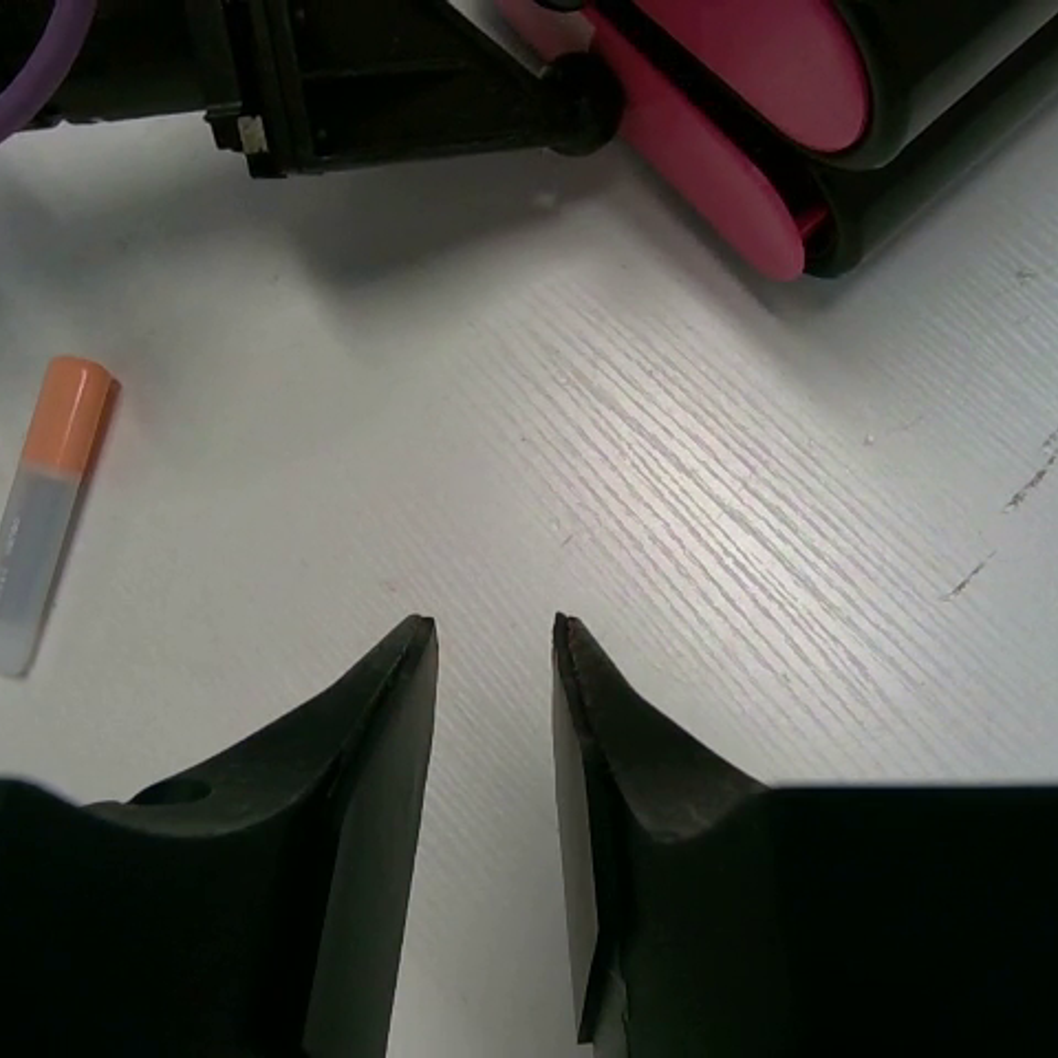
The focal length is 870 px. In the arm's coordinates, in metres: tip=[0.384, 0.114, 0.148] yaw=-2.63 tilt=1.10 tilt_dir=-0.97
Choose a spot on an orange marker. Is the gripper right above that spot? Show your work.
Orange marker: pixel (67, 424)
Where the gripper would land: (584, 678)
Error right in the picture ≈ -0.188 m
Error up in the picture ≈ 0.090 m
Picture right, in the arm's axes = (cos(yaw), sin(yaw)) = (cos(-2.63), sin(-2.63)) = (-0.872, -0.490)
Picture up, in the arm's axes = (-sin(yaw), cos(yaw)) = (0.490, -0.872)
Move = error right × picture right + error up × picture up = -0.188 × (-0.872, -0.490) + 0.090 × (0.490, -0.872) = (0.208, 0.014) m
New position = tip + move = (0.384, 0.114) + (0.208, 0.014) = (0.592, 0.128) m
Distance to move = √(0.208² + 0.014²) = 0.208 m
Lined up (within 0.02 m)? 0.208 ≥ 0.02, so no
